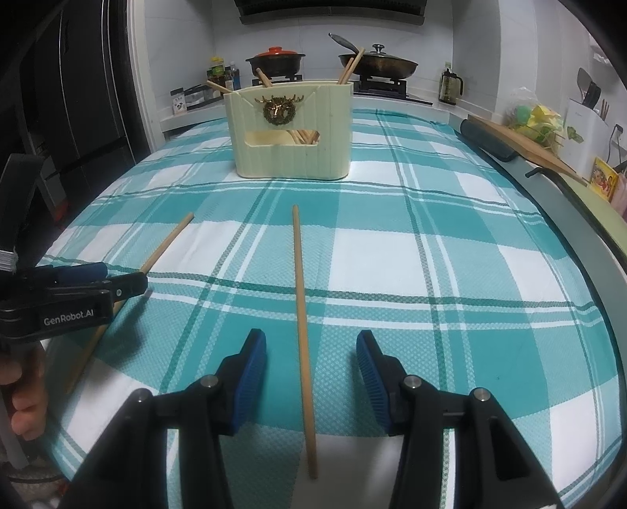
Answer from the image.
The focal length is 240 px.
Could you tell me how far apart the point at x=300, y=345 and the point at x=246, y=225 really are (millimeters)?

139 mm

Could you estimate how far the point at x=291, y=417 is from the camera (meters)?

0.107 m

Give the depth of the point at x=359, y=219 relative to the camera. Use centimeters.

23.3 cm

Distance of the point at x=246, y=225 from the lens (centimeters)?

23.3 cm

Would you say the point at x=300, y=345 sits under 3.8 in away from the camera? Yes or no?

no

